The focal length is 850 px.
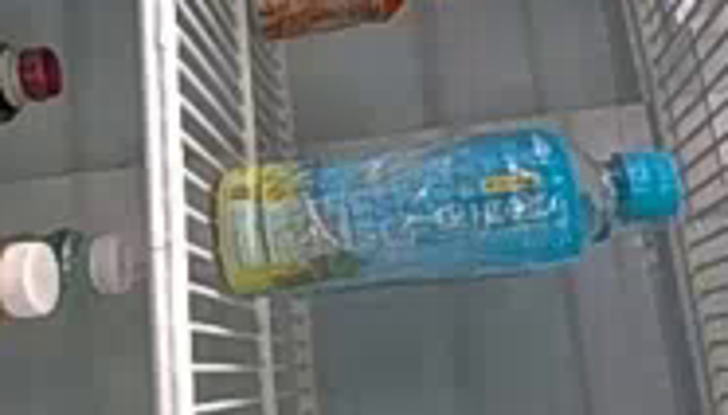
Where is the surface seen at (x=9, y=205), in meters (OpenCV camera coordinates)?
(-0.308, -0.001, 0.699)

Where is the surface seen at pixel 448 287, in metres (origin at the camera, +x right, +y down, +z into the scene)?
(0.061, 0.062, 0.689)

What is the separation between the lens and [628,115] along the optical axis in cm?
68.6

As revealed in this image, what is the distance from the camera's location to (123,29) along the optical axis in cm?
72.7

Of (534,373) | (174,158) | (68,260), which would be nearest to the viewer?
(174,158)

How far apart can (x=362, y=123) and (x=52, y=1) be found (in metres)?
0.305

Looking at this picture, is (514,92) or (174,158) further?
(514,92)

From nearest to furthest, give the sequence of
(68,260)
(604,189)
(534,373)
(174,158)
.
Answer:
(174,158), (604,189), (68,260), (534,373)

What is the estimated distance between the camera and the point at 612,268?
680 mm

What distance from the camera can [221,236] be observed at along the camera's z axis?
1.298ft

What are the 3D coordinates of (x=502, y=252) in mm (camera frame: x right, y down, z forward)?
(59, 19, 396)

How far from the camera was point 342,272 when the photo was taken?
404 mm

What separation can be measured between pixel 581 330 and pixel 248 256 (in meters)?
0.359

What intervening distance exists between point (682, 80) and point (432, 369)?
0.276 meters

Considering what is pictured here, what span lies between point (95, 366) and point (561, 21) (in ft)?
1.551

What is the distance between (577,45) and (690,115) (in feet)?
0.371

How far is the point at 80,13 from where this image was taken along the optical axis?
0.732m

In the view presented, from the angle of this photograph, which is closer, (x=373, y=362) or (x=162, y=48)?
(x=162, y=48)

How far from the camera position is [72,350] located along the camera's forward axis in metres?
0.691

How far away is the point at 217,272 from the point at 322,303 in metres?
0.291

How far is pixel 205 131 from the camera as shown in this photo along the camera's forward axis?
1.402ft

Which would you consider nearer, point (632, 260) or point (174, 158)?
point (174, 158)

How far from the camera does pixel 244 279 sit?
40.3cm
